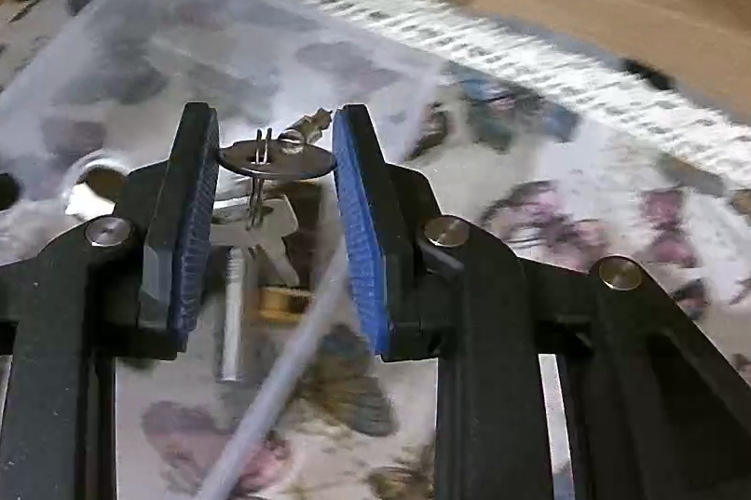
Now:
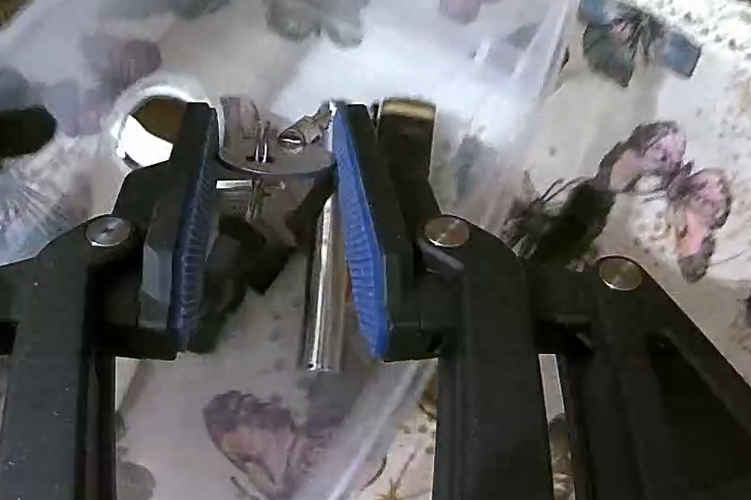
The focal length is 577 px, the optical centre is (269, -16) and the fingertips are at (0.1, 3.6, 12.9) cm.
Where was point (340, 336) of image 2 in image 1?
[254, 355]
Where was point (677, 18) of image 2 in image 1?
[557, 90]
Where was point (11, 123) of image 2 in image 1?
out of view
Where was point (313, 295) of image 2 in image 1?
[225, 324]
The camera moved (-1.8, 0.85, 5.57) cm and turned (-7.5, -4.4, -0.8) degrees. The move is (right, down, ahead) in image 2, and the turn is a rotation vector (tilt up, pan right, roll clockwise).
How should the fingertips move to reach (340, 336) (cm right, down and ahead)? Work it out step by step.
Match in image 1: (254, 355)
Lens distortion: too large to triangulate
Depth ~ 16.5 cm
Right of the camera ~ 2.3 cm
Down from the camera ~ 11.7 cm
Offset = (right, down, depth) - fingertips = (2.3, 11.7, 16.5) - (0.1, 3.6, 12.9) = (2.2, 8.1, 3.6) cm
Between the fingers? no
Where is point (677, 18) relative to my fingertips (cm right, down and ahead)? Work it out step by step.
Match in image 1: (557, 90)
Lens distortion: too large to triangulate
Depth ~ 24.6 cm
Right of the camera ~ 21.3 cm
Down from the camera ~ 1.7 cm
Offset = (right, down, depth) - fingertips = (21.3, 1.7, 24.6) - (0.1, 3.6, 12.9) = (21.2, -1.9, 11.7) cm
Between the fingers? no
